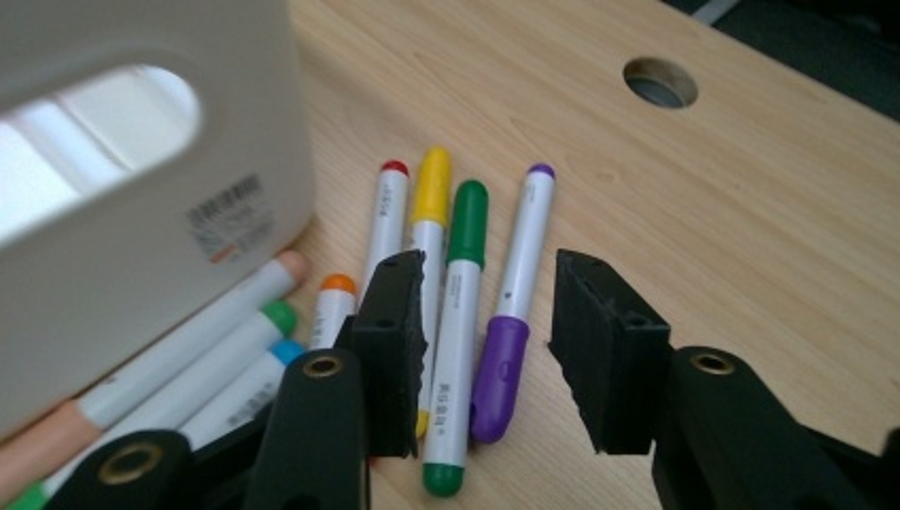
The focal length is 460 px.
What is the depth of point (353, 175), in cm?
22.9
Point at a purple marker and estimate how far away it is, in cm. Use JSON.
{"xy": [495, 392], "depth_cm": 16.7}
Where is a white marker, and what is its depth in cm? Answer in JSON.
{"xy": [451, 387], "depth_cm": 16.6}
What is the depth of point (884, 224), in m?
0.251
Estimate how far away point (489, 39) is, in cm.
29.5
